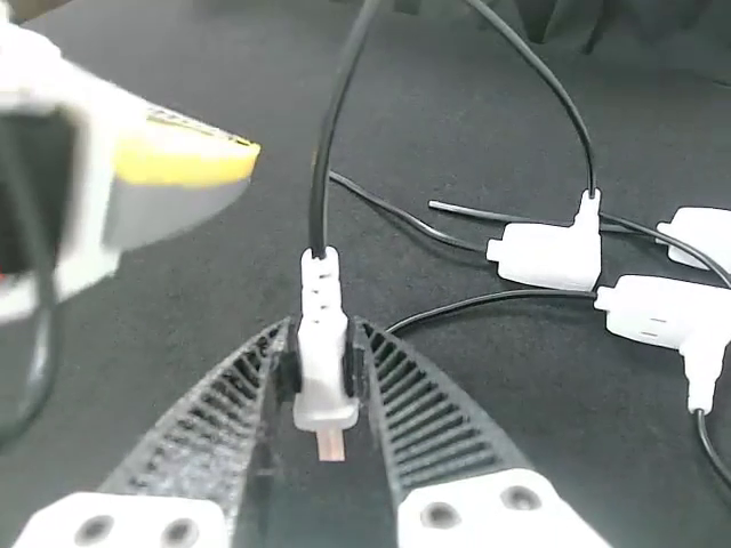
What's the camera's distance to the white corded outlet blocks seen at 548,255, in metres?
0.268 m
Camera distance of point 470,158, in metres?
0.352 m
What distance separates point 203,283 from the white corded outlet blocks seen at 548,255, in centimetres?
19.0 cm
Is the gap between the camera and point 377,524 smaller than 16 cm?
no
